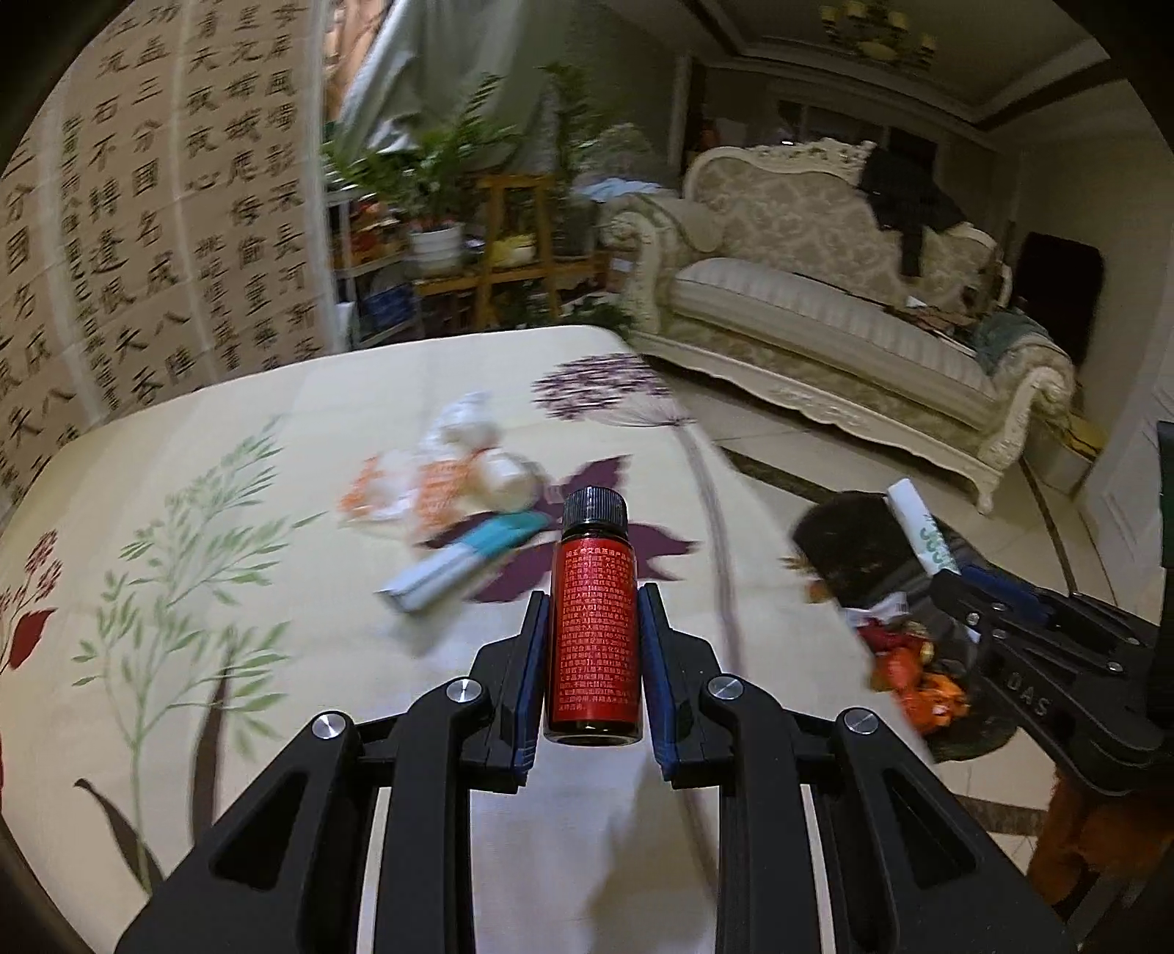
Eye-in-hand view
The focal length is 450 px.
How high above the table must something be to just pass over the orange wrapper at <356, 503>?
approximately 1.9 cm
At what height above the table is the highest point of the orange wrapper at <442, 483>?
approximately 2.3 cm
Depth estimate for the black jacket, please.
approximately 126.0 cm
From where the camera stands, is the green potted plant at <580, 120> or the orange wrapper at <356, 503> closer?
the orange wrapper
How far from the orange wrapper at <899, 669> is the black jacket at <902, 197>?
approximately 203.1 cm
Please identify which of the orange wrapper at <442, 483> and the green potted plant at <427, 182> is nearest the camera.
the orange wrapper
